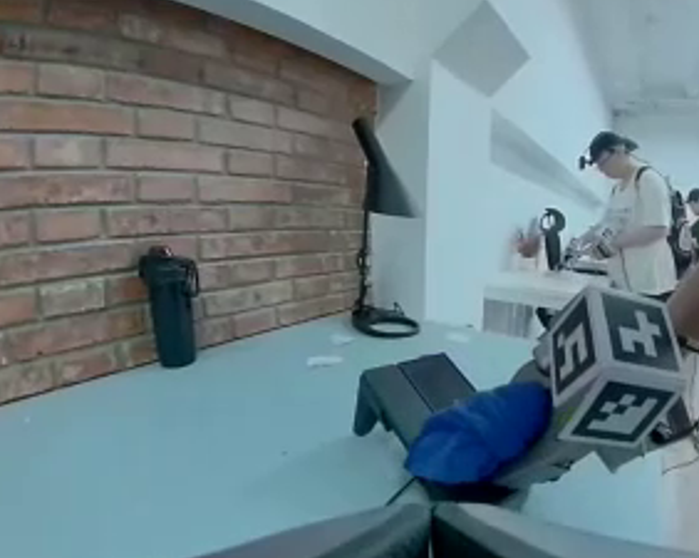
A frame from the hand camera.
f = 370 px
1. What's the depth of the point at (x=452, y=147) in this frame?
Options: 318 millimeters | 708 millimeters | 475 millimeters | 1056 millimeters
1056 millimeters
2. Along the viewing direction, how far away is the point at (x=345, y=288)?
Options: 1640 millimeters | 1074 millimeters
1074 millimeters
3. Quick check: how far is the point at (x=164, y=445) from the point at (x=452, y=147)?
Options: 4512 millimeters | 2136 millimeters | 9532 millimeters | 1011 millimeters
1011 millimeters
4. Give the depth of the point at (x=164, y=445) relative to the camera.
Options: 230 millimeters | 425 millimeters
425 millimeters
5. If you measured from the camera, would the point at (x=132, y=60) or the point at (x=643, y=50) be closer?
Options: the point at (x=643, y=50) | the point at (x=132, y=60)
the point at (x=132, y=60)
